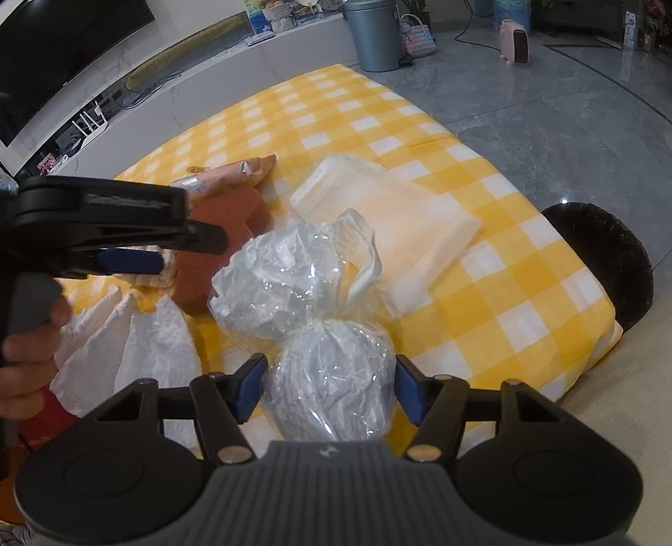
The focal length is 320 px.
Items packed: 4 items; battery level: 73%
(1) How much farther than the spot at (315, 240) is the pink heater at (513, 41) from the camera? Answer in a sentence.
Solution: Along the optical axis, the pink heater at (513, 41) is offset behind the spot at (315, 240) by 90.8 centimetres.
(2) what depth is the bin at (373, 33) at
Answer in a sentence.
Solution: The z-distance from the camera to the bin at (373, 33) is 115.8 centimetres.
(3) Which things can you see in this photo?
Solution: There is a knotted clear plastic bag, a shiny packet, a reddish-brown flat item, some thin white sheets, a blue-grey bin and a wall-mounted screen.
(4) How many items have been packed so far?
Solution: 4 items
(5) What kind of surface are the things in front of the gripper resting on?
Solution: A table with a yellow-and-white checked cloth
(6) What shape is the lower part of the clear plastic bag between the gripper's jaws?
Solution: It is roughly round, like a ball, below where the bag is pinched in.
